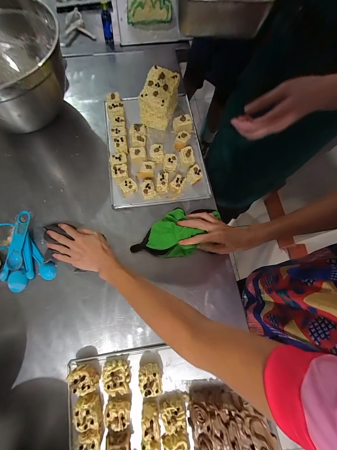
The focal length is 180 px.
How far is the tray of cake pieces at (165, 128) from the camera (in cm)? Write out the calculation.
Edges: (154, 65), (171, 203)
True span ~ 35.6 cm
Span in pixels = sqrt((171 - 154)**2 + (203 - 65)**2) = 139 px
Depth = focal length * true span / span in pixels = 180 * 35.6 / 139 = 46.1 cm
